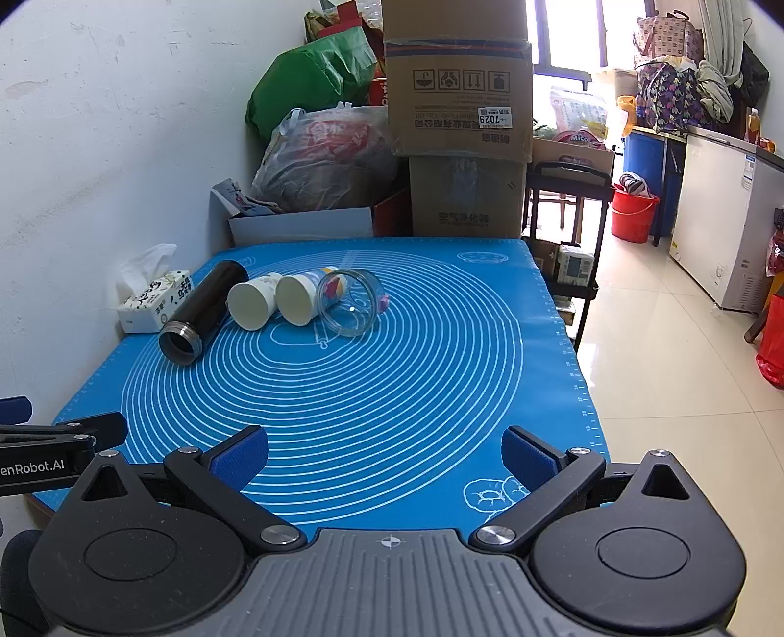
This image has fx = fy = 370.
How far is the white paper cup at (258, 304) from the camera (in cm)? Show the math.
Actual size ≈ 6.3 cm
Edge pixels: (251, 279), (265, 324)
Size in pixels = √((265 - 251)² + (324 - 279)²) = 47 px
Distance from the camera = focal length × actual size / size in pixels = 370 × 6.3 / 47 = 49.6 cm
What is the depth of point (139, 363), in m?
0.45
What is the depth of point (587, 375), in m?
1.03
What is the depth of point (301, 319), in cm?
47.8
